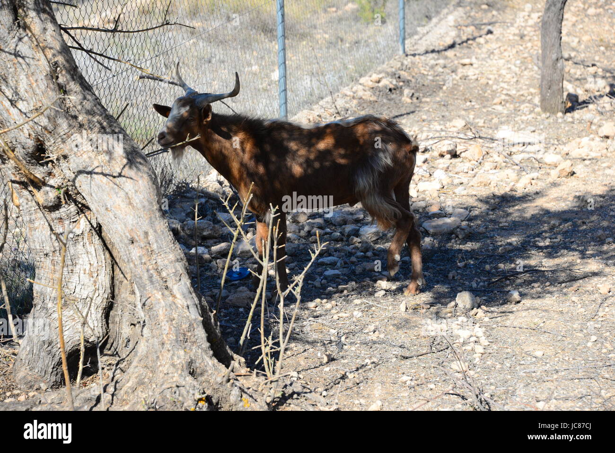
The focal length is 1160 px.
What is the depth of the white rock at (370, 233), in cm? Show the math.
Edge pixels: (358, 232), (382, 232)
True size ≈ 27.4 cm
Size in pixels = 382 − 358 = 24 px
Distance from the camera = focal length × true size ÷ size in pixels = 1160 × 27.4 ÷ 24 = 1324.3 cm
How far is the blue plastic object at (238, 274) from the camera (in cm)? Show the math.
Edge pixels: (226, 277), (250, 271)
True size ≈ 24.1 cm
Size in pixels = √((250 − 226)² + (277 − 271)²) = 25 px
Distance from the camera = focal length × true size ÷ size in pixels = 1160 × 24.1 ÷ 25 = 1118.2 cm
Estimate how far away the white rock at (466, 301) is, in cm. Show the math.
Edge pixels: (455, 300), (479, 300)
True size ≈ 20.0 cm
Size in pixels = 479 − 455 = 24 px
Distance from the camera = focal length × true size ÷ size in pixels = 1160 × 20.0 ÷ 24 = 966.7 cm
